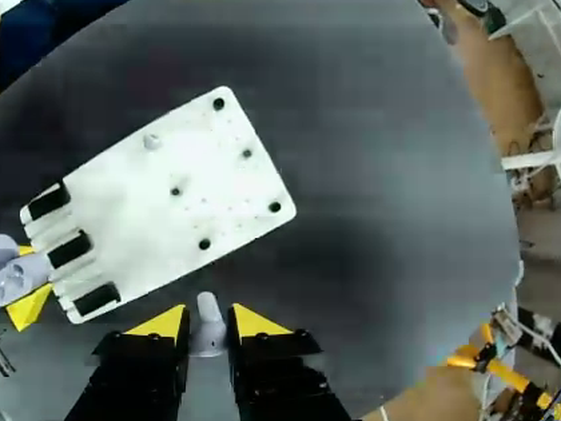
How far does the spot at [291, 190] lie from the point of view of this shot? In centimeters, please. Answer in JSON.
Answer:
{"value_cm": 30.1}
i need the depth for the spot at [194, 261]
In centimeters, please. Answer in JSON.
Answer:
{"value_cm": 27.9}
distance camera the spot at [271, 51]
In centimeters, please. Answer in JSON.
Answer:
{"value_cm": 29.5}
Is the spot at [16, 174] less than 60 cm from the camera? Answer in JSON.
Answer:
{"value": true}
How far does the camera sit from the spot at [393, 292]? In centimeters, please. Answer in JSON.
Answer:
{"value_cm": 33.1}
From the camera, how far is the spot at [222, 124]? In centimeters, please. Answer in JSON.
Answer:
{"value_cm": 28.0}
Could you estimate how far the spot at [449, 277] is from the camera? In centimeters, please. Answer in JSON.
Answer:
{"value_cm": 35.1}
